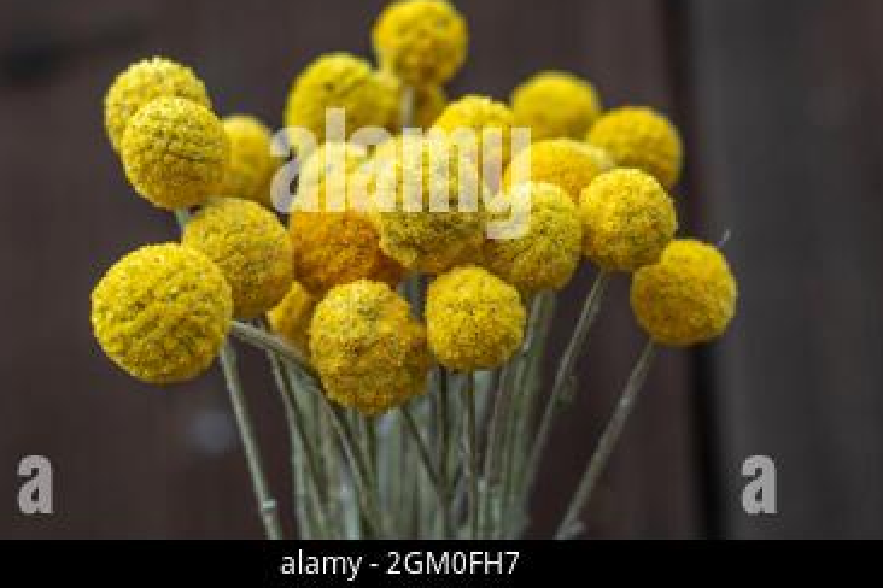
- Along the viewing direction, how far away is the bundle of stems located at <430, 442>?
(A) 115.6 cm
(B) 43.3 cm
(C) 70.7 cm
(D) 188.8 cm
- (B) 43.3 cm
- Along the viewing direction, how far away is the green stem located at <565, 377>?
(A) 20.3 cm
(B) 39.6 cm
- (B) 39.6 cm
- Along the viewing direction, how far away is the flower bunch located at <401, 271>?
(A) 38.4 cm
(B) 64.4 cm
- (A) 38.4 cm
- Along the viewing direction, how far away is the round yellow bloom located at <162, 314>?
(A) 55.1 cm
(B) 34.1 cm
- (B) 34.1 cm
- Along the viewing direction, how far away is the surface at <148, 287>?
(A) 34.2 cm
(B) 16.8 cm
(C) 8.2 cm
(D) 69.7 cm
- (A) 34.2 cm
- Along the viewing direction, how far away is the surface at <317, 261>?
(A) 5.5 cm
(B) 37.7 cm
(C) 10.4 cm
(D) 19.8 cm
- (B) 37.7 cm
